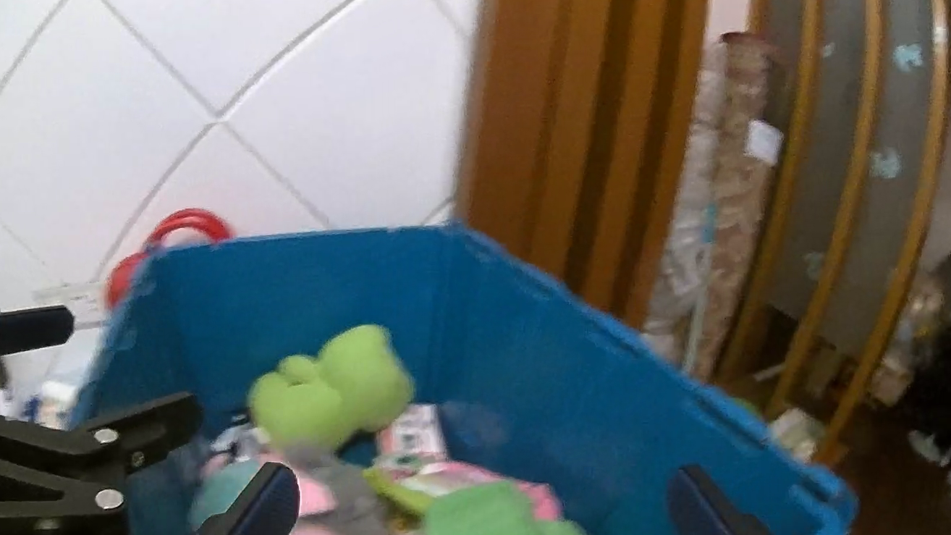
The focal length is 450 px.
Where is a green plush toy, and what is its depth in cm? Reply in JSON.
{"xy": [356, 385], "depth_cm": 51.5}
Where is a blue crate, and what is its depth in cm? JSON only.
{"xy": [546, 389], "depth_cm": 42.1}
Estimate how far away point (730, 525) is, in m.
0.076
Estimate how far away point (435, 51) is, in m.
0.679
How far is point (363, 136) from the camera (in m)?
0.705
